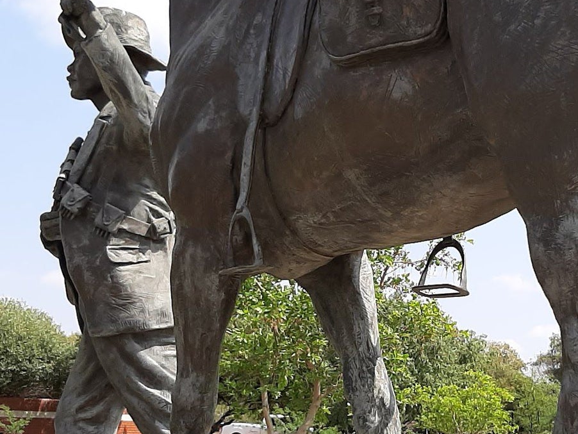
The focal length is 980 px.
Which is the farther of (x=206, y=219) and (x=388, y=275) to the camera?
(x=388, y=275)

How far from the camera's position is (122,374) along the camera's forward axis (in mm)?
5113

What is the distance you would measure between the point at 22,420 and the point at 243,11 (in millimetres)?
31069

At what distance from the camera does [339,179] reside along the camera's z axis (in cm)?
320

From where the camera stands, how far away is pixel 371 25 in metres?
2.95

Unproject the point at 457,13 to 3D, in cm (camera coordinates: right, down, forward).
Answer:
(48, -58, 277)

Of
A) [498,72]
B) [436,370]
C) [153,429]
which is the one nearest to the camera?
[498,72]

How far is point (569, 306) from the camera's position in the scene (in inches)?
97.2

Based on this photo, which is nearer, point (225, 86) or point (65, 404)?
point (225, 86)

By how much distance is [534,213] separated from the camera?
2.58 metres

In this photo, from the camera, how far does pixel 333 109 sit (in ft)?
10.3

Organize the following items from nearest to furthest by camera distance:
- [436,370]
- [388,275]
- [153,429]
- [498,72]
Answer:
[498,72]
[153,429]
[388,275]
[436,370]

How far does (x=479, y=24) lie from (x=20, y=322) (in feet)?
125

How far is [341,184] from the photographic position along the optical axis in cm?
320

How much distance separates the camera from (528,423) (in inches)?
1566

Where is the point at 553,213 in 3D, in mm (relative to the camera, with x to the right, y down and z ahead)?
(694, -9, 2531)

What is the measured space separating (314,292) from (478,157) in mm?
1406

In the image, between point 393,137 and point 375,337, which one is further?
point 375,337

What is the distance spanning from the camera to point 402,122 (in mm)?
2945

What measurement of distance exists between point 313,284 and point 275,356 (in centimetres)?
875

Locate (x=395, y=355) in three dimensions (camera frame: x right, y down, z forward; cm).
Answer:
(162, 211, 1486)

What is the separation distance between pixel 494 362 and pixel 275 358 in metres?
42.7

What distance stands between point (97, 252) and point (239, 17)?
200 centimetres
